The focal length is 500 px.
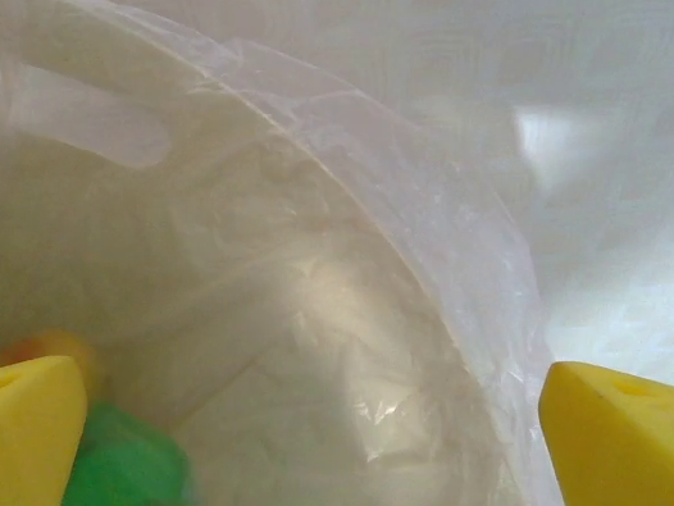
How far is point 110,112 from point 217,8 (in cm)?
9.1

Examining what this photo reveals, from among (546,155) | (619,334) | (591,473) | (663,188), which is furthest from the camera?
(619,334)

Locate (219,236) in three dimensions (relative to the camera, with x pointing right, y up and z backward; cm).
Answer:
(-5.3, 0.8, -22.2)

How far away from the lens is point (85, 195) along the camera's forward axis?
0.204m

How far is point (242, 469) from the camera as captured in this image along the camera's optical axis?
0.811 feet

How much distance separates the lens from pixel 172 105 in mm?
184

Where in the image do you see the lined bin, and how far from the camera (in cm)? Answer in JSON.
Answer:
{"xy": [347, 296], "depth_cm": 21.3}

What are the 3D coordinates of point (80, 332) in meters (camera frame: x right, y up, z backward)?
(-0.135, -0.042, -0.257)

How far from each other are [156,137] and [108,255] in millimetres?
69

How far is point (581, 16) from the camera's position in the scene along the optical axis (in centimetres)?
24.7

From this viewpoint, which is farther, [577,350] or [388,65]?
[577,350]

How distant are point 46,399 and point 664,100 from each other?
32.3 cm

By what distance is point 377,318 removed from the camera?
0.207m

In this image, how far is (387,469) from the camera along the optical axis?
195 millimetres

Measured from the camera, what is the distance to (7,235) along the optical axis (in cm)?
20.5

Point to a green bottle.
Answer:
(127,486)

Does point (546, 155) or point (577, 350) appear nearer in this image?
point (546, 155)

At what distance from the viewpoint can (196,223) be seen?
0.220 metres

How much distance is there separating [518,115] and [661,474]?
251mm
